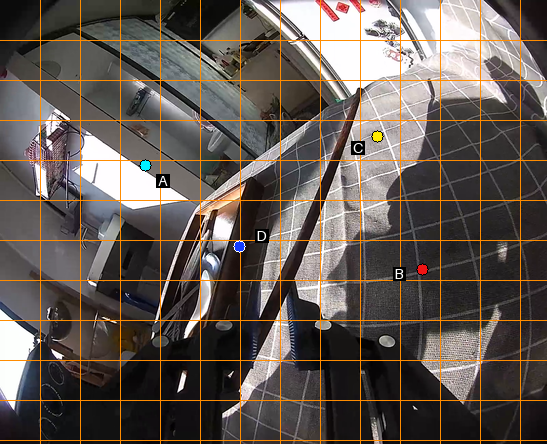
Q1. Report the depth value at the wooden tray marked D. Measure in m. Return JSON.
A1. {"estimate_m": 0.258}

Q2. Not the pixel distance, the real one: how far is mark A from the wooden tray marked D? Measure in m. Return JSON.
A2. {"estimate_m": 0.630}

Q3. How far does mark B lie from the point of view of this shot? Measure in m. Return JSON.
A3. {"estimate_m": 0.112}

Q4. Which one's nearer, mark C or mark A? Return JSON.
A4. {"estimate": "mark C"}

